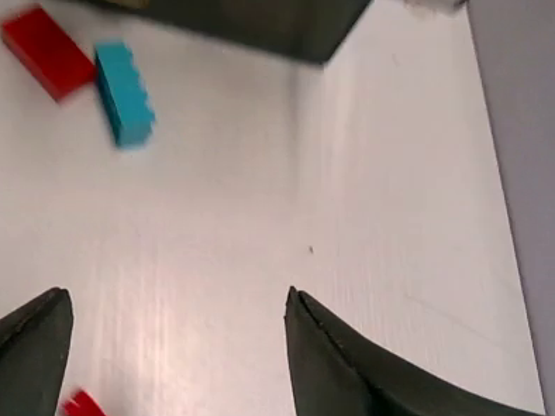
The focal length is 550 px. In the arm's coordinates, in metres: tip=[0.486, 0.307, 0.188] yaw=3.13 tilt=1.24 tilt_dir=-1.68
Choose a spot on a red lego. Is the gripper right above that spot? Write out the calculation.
Red lego: pixel (38, 43)
Spot straight below the gripper: (102, 370)
Error right in the image ~ -0.056 m
Error up in the image ~ 0.200 m
Image right, in the arm's axes = (cos(yaw), sin(yaw)) = (cos(3.13), sin(3.13)) = (-1.000, 0.012)
Image up, in the arm's axes = (-sin(yaw), cos(yaw)) = (-0.012, -1.000)
Move = error right * image right + error up * image up = -0.056 * (-1.000, 0.012) + 0.200 * (-0.012, -1.000) = (0.054, -0.201) m
Target = tip + move = (0.486, 0.307) + (0.054, -0.201) = (0.540, 0.106) m
Length of the move = sqrt(0.054**2 + (-0.201)**2) = 0.208 m
Lined up (within 0.02 m)? 0.208 >= 0.02, so no
